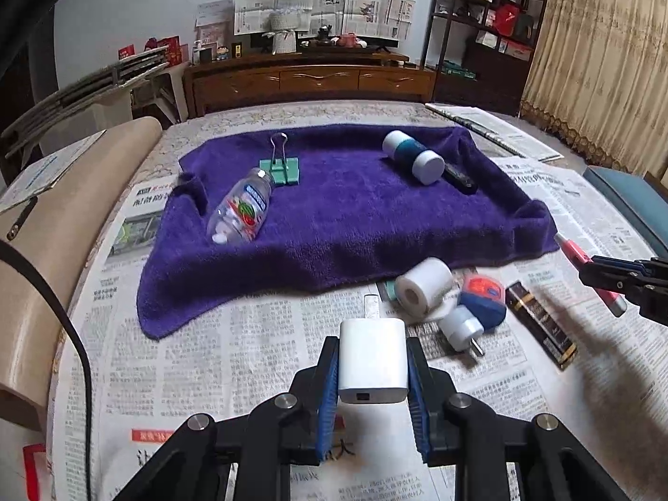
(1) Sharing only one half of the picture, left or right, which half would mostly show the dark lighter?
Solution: Right
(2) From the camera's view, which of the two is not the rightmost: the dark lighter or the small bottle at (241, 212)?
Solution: The small bottle
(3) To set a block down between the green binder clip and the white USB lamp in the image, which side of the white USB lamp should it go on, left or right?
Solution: Left
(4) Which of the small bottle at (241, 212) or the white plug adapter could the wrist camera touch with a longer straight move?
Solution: The small bottle
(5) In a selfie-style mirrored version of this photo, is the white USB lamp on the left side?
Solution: Yes
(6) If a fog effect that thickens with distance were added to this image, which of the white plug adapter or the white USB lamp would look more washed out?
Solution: The white USB lamp
